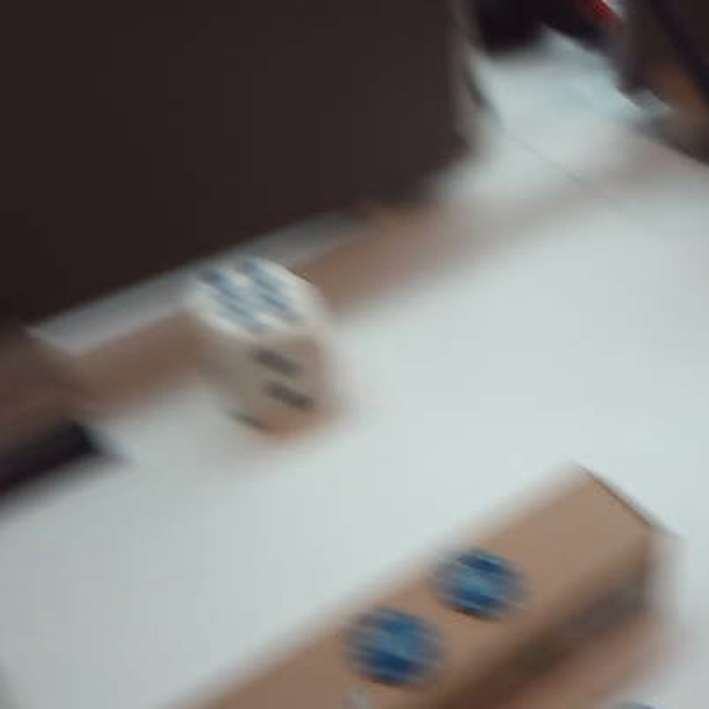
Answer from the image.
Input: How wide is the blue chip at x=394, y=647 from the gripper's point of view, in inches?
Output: About 1.8 inches, judging by the image.
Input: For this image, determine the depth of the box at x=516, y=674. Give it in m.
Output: I'd say 0.411 metres.
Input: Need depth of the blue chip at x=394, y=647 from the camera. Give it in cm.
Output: 40.3 centimetres, roughly.
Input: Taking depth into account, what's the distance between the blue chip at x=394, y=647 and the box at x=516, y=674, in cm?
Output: It comes to 6.4 centimetres.
